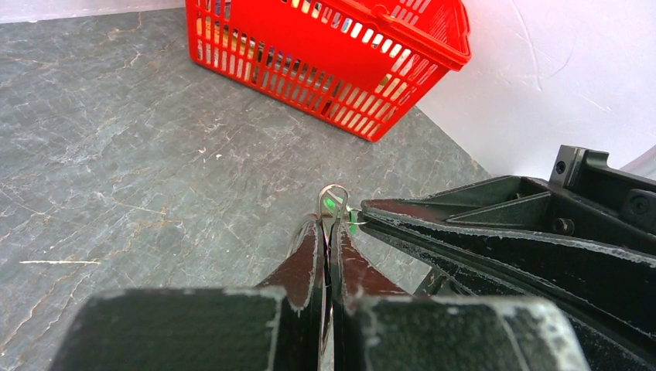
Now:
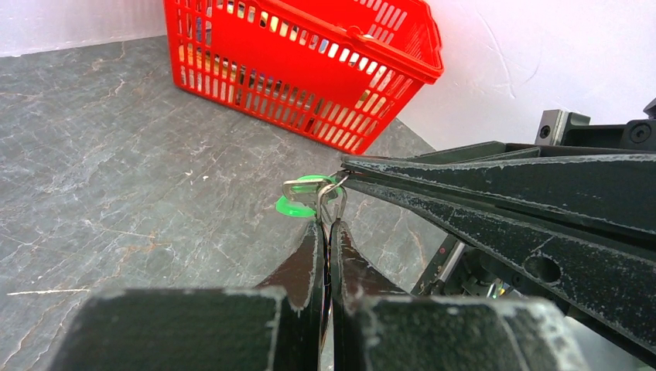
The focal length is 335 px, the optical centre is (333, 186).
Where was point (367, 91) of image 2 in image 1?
[389, 75]
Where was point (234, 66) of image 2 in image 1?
[252, 43]
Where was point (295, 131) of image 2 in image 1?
[312, 113]
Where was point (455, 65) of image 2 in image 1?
[481, 52]
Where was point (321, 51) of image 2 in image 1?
[343, 30]
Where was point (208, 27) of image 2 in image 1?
[227, 0]
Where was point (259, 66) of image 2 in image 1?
[278, 43]
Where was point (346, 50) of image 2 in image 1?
[370, 31]
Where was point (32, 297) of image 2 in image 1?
[44, 267]
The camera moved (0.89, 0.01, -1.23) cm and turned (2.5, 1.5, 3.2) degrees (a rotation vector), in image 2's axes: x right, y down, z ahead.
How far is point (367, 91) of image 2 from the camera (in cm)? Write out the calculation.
Same point in image 1: (389, 75)
Lens distortion: small
With the camera's turn undone = (389, 75) rotated by (-2.5, -1.5, -3.2) degrees = (374, 89)
Parallax in x = 374 - 367 = 7 px, too small to triangulate
Depth by eye ~ 56.4 cm
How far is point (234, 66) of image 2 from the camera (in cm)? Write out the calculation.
Same point in image 1: (252, 43)
Lens distortion: small
With the camera's turn undone = (252, 43) rotated by (-2.5, -1.5, -3.2) degrees = (237, 64)
Parallax in x = 237 - 234 = 3 px, too small to triangulate
Depth by eye ~ 55.5 cm
